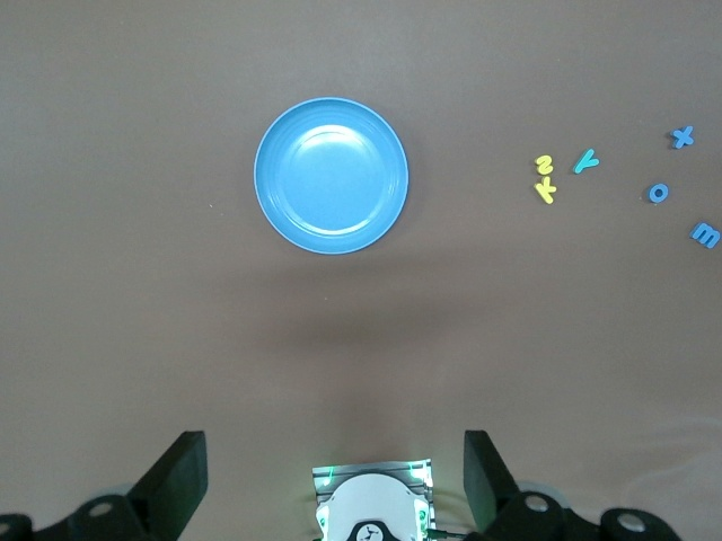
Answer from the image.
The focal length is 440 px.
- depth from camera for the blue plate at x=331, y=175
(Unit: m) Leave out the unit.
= 0.578
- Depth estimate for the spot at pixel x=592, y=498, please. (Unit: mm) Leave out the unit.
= 734
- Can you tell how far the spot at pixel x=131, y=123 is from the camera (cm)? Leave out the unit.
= 56.3
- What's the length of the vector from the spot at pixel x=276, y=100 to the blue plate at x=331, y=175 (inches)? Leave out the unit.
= 4.5
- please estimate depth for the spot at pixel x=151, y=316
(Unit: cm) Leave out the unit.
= 63.7
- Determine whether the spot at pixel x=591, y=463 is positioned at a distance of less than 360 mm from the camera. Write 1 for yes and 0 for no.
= 0
